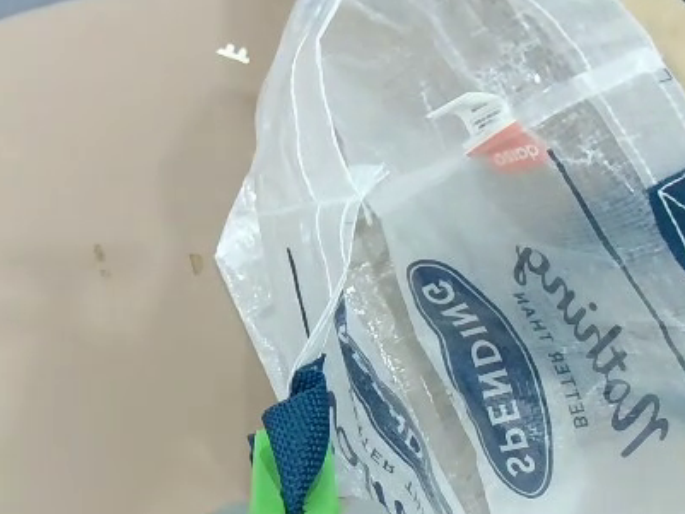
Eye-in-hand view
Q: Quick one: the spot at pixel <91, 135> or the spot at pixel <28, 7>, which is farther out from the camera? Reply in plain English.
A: the spot at pixel <28, 7>
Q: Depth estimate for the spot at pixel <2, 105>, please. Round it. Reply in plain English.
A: It's about 0.35 m away.
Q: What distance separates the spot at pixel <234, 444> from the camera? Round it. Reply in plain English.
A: Depth: 0.36 m.
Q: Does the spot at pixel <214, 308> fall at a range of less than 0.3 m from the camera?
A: no
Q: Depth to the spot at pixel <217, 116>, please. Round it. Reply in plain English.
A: Estimated at 0.38 m.
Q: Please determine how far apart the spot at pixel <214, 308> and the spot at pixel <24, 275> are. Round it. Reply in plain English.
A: approx 0.12 m
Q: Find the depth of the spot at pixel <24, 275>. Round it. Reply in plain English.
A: Approximately 0.34 m.
